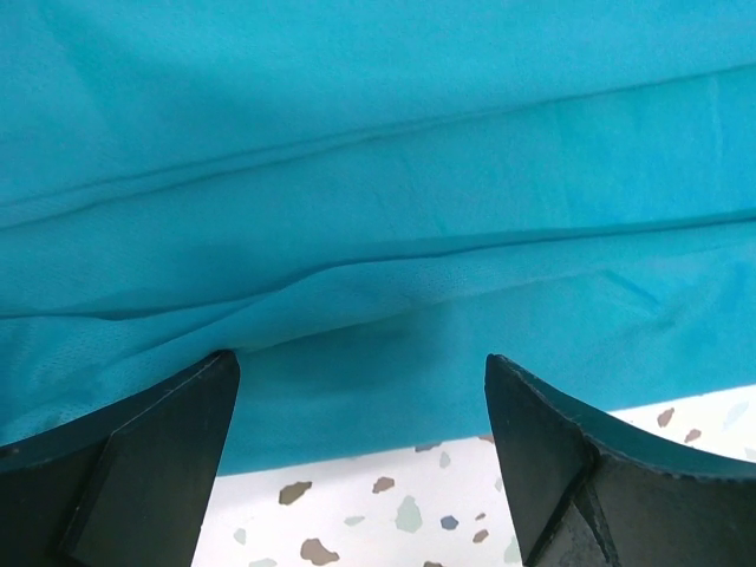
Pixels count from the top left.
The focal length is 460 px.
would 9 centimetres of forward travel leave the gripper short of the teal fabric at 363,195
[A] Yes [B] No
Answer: [B] No
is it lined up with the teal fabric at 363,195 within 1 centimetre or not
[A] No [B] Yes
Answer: [A] No
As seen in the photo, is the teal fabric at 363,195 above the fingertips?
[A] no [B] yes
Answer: [B] yes
